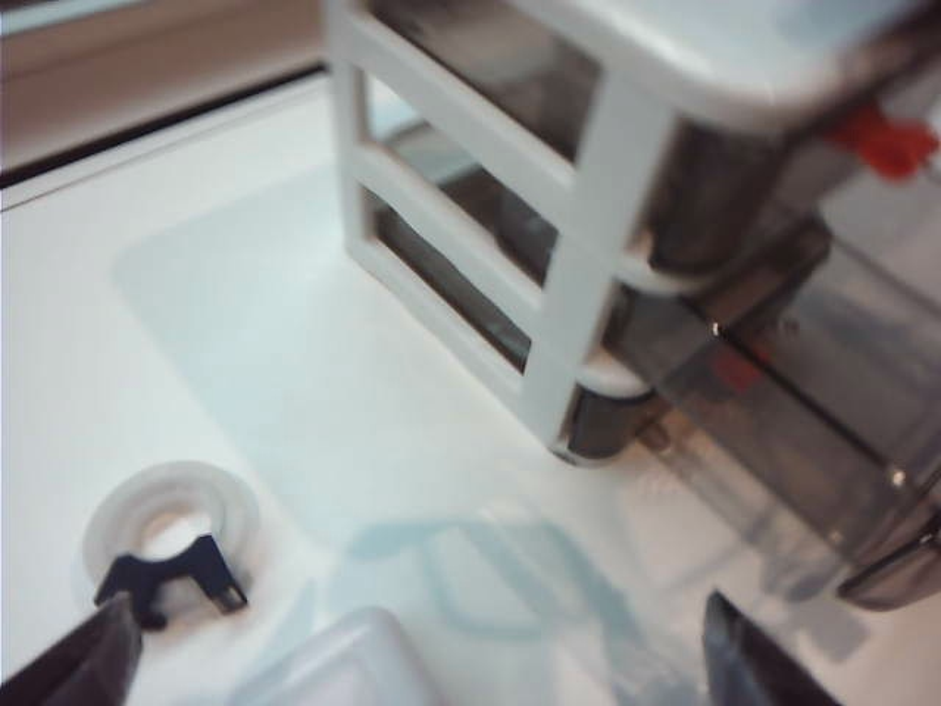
Does the small black clip at (x=171, y=578) appear somewhere other than left of the photo's centre? Format: JSON
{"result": "no"}
Which direction, right or left, would the small black clip at (x=171, y=578) travel in this view if relocated farther from the gripper on the same side? Format: JSON
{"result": "left"}
